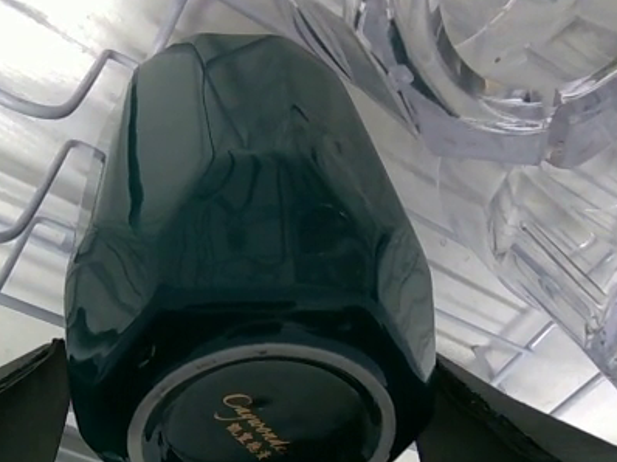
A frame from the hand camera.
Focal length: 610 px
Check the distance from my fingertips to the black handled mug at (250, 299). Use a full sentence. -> Measured at the fingertips, my distance to the black handled mug at (250, 299) is 2.4 in.
